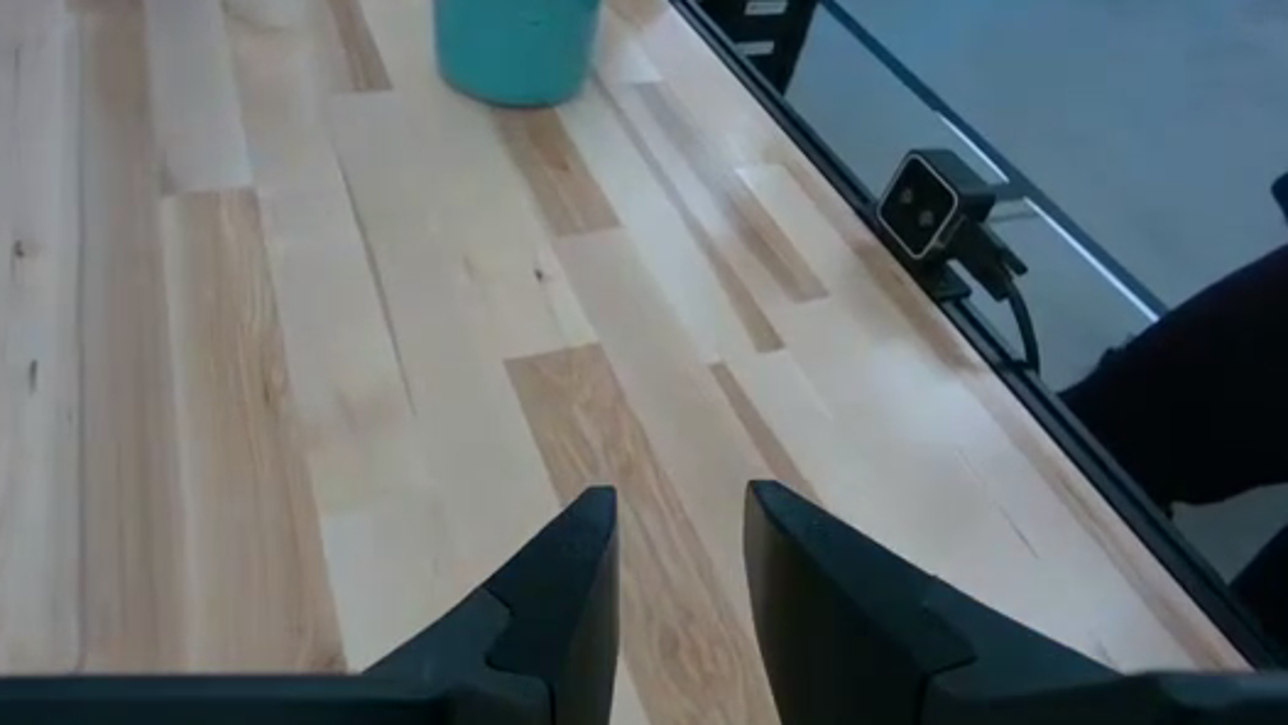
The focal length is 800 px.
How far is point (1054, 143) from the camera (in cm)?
219.1
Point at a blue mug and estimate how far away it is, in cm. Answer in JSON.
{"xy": [517, 1], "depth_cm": 42.8}
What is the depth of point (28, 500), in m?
0.275
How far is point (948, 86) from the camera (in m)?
2.317
